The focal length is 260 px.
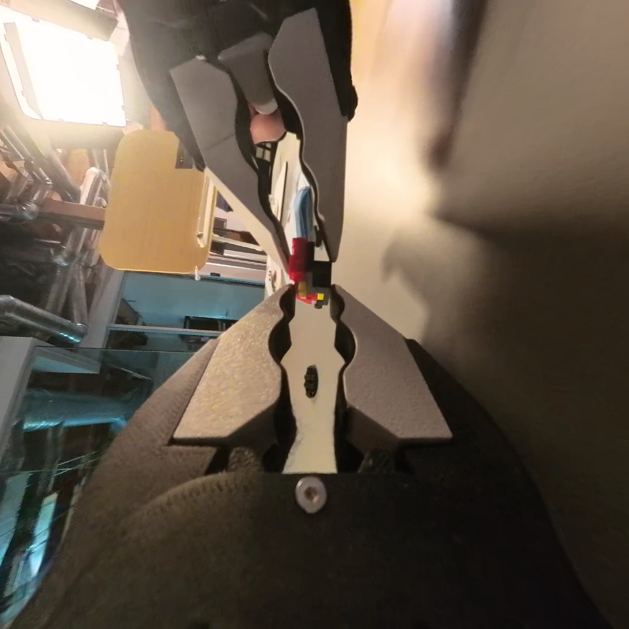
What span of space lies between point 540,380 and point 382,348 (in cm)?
4.4

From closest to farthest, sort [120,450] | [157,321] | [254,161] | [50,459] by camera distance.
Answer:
[120,450]
[254,161]
[50,459]
[157,321]

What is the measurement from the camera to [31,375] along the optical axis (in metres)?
3.019

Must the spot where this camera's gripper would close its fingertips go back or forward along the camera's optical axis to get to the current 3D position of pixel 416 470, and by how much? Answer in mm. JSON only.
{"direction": "back", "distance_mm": 94}

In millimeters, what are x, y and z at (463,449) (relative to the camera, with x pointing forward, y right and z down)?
(62, 35, 32)

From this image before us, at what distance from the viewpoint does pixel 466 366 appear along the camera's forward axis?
0.098 m

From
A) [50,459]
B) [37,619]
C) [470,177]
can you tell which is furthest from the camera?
[50,459]

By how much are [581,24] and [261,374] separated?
13.5 cm

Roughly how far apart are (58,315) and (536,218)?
4.032 metres

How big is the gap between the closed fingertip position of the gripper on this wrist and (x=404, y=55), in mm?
154

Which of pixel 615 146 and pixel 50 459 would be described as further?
pixel 50 459

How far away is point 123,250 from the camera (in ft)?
1.887

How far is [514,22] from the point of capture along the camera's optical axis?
0.306 ft

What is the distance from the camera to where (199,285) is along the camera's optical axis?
4.319 m

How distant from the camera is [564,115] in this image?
76 millimetres

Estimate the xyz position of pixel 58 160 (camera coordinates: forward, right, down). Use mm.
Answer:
(2579, -2502, -1503)

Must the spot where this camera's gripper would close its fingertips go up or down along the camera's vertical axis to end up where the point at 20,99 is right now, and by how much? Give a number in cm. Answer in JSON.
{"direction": "up", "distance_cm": 52.7}

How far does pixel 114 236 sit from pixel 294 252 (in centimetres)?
64.0

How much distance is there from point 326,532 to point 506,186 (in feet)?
0.368

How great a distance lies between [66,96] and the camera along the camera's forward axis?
0.729 meters

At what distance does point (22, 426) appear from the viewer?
2711 millimetres

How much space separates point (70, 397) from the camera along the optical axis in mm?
3576

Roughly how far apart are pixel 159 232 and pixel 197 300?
4296mm

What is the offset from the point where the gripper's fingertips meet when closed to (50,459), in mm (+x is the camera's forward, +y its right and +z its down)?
(3122, -3275, 1814)

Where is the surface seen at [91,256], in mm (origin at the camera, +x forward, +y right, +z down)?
(3517, -2971, -779)

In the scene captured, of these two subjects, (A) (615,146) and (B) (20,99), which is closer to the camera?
(A) (615,146)
